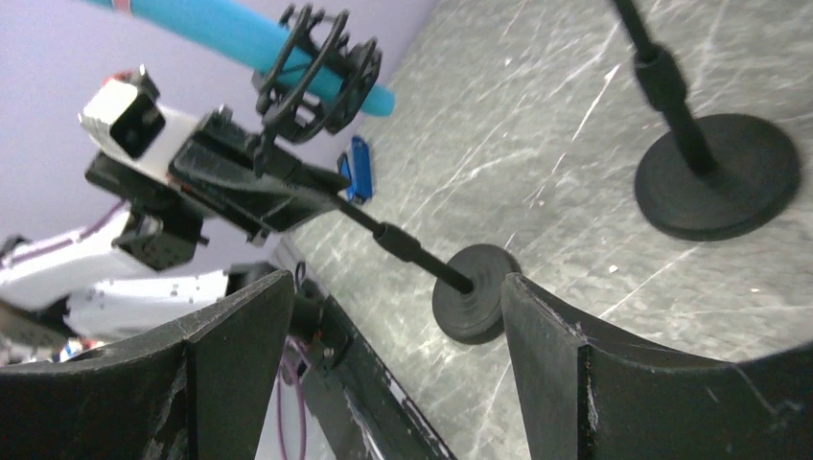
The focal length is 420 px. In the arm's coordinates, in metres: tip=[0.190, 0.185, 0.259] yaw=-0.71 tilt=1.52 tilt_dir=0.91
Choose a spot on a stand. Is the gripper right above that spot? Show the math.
Stand: pixel (718, 177)
Spot straight below the gripper: (648, 404)
Offset right in the picture ≈ 0.104 m
Offset up in the picture ≈ 0.143 m
Picture right, in the arm's axes = (cos(yaw), sin(yaw)) = (cos(-0.71), sin(-0.71)) = (0.758, -0.652)
Picture up, in the arm's axes = (-sin(yaw), cos(yaw)) = (0.652, 0.758)
Move = offset right · picture right + offset up · picture up = 0.104 · (0.758, -0.652) + 0.143 · (0.652, 0.758) = (0.172, 0.041) m
Goal = tip + move = (0.190, 0.185) + (0.172, 0.041) = (0.362, 0.226) m
Length of the move = √(0.172² + 0.041²) = 0.177 m
Lined up (within 0.02 m)? 0.177 ≥ 0.02, so no
